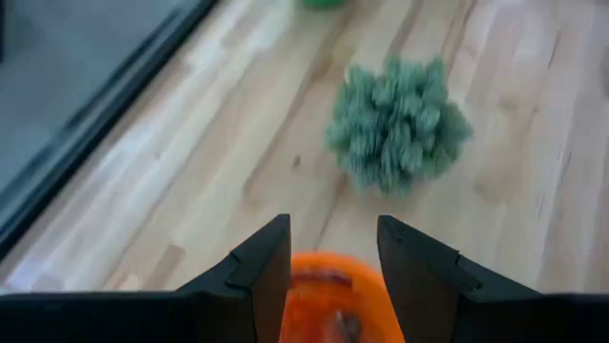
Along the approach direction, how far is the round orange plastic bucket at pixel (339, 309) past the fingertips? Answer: The round orange plastic bucket at pixel (339, 309): 0.142 metres.
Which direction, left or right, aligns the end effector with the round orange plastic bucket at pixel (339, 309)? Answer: From what I can see, right.
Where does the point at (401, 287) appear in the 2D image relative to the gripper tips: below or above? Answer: In the 2D image, the point at (401, 287) is below the gripper tips.
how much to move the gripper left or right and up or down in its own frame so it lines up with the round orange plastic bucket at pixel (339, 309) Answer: Aligning the claw with the round orange plastic bucket at pixel (339, 309) in the gripper's own frame takes 0.021 metres right and 0.171 metres down.
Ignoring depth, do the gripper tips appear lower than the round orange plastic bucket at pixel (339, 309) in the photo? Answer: No.
